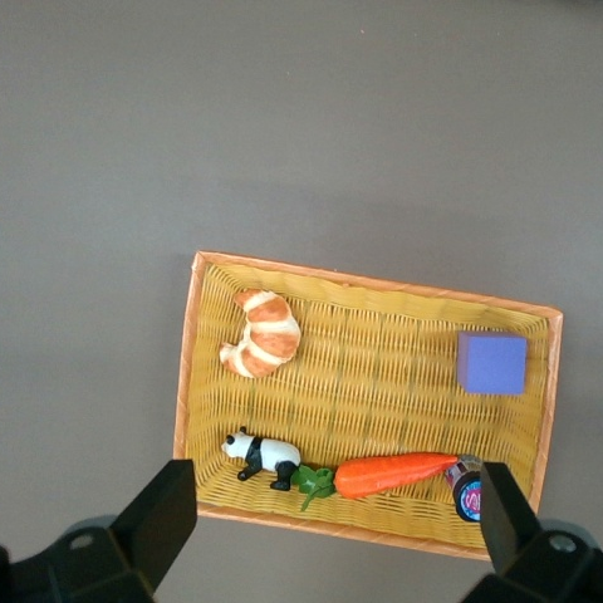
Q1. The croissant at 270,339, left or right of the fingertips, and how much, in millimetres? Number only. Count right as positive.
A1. -94

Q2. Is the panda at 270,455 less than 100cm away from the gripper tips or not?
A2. Yes.

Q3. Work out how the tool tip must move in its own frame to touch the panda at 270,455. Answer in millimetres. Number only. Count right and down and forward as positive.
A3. -100, 138, 371

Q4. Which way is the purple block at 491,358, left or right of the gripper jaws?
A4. right

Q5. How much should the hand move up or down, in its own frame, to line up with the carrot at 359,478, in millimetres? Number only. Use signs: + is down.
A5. 163

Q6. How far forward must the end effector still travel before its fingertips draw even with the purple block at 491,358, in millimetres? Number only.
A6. 344

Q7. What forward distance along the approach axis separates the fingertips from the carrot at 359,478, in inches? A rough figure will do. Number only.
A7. 15

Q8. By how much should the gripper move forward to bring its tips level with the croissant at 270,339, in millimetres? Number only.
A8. 357

